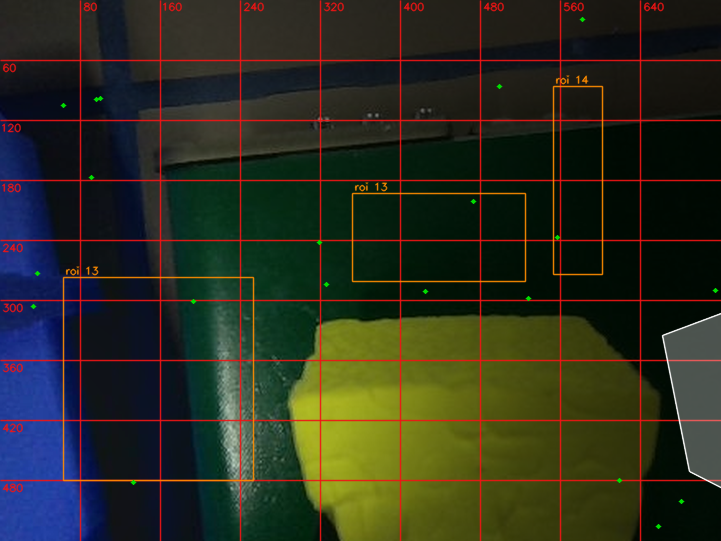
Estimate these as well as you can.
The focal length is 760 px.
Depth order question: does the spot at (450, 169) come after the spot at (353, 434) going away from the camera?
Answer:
Yes.
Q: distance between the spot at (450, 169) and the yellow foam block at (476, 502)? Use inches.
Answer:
Approximately 3.7in.
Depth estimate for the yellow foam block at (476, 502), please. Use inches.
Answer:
Approximately 5.1in.
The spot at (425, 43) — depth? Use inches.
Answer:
Approximately 10.0in.
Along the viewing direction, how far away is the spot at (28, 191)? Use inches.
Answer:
Approximately 9.6in.
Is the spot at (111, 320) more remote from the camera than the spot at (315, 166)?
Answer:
Yes.
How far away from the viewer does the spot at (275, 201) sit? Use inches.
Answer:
Approximately 7.8in.
